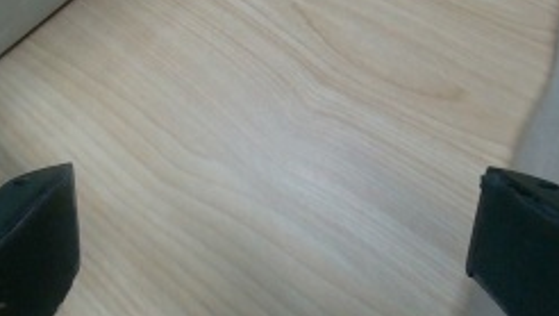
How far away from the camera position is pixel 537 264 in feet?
0.270

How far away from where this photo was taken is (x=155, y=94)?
0.792 feet

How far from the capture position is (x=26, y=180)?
0.083 metres

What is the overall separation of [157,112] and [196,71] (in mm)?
30

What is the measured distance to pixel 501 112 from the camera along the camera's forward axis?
22.4cm

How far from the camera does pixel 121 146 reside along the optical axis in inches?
8.94

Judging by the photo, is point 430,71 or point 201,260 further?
point 430,71

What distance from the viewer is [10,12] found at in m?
0.249

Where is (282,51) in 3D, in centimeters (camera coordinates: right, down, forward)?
(0.1, -5.3, 25.0)

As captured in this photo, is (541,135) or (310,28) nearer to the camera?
(541,135)

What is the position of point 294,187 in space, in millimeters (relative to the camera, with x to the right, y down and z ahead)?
(6, 13, 211)

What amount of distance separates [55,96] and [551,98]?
22.9 cm

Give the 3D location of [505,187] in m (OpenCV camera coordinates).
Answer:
(0.038, 0.005, 0.089)

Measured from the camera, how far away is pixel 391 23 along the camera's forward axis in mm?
254

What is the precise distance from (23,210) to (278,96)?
0.563 feet

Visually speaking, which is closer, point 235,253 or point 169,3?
point 235,253

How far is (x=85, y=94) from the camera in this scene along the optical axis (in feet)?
0.803

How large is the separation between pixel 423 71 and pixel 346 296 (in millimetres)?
113

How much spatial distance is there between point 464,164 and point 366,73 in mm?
61

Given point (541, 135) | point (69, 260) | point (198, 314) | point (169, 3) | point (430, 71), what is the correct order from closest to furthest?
point (69, 260) < point (198, 314) < point (541, 135) < point (430, 71) < point (169, 3)

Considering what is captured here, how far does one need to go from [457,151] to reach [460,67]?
1.79 inches

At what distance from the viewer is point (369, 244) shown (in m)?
0.196

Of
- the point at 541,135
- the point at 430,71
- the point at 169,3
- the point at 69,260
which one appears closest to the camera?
the point at 69,260
